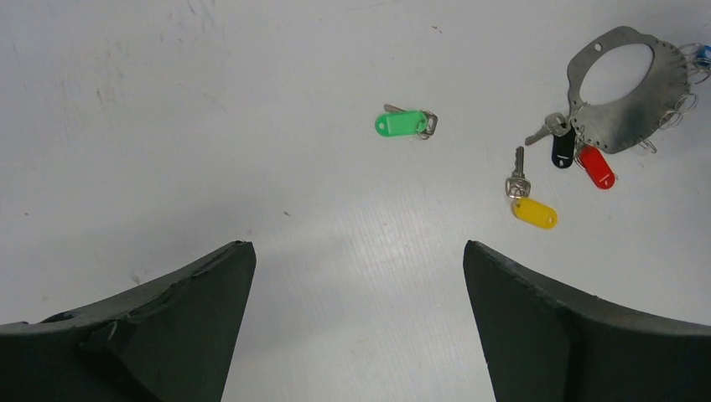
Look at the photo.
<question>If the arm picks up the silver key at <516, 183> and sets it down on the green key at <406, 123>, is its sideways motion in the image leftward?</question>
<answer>Yes.</answer>
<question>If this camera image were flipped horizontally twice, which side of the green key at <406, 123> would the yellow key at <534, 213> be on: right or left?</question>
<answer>Right.</answer>
